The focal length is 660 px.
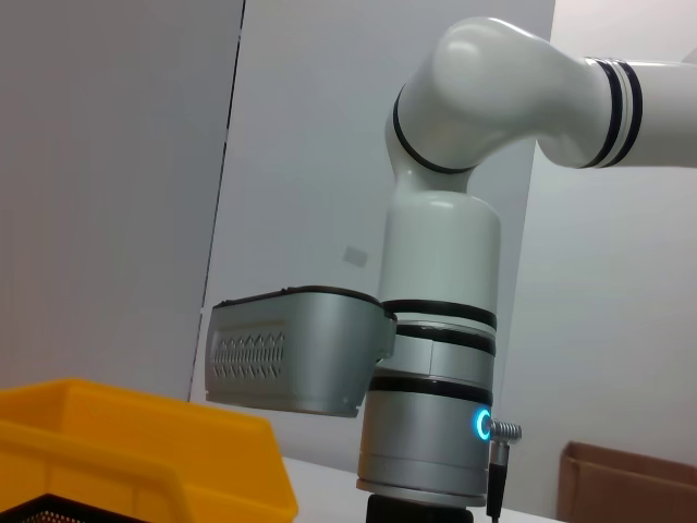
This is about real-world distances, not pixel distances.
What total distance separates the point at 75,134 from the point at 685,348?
7.712ft

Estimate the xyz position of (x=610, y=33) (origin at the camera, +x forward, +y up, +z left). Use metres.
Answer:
(2.380, 0.823, -0.955)

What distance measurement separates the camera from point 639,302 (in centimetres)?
242.2

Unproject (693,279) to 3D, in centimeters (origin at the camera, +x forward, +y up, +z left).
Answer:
(237.7, -5.3, -124.8)

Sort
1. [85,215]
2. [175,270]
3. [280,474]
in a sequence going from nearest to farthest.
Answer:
1. [280,474]
2. [85,215]
3. [175,270]

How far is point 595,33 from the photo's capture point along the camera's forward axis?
239.4 cm

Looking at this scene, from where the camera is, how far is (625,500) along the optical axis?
2.334 metres

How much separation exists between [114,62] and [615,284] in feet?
7.099

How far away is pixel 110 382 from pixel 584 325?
2.096 meters

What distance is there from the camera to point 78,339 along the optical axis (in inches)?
25.81

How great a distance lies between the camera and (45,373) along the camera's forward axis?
2.014ft

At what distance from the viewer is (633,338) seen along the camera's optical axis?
2.436 metres

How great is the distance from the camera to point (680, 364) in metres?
2.409

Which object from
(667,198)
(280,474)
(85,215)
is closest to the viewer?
(280,474)

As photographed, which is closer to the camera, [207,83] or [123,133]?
[123,133]

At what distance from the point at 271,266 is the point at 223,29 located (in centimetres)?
32.0

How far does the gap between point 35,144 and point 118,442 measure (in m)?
0.262

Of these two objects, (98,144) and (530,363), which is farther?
(530,363)

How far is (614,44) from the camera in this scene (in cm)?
237.6

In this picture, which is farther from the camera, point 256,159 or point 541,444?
point 541,444

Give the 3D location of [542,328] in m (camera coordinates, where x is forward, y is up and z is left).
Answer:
(2.495, -0.240, -0.755)

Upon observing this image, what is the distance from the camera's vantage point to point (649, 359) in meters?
2.430

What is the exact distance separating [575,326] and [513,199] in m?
1.804
